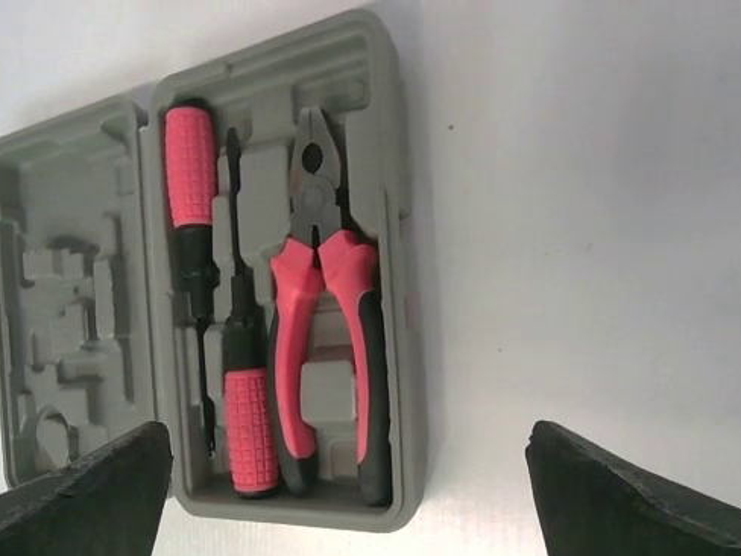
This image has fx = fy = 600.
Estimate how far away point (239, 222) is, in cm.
26.1
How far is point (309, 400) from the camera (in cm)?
24.7
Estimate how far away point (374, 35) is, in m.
0.227
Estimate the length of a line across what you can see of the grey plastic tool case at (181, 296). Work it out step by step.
Real size ≈ 20.0 cm
Opposite edges: (170, 77), (193, 513)
Apparent size = sqrt((193 - 170)^2 + (513 - 77)^2) = 437 px
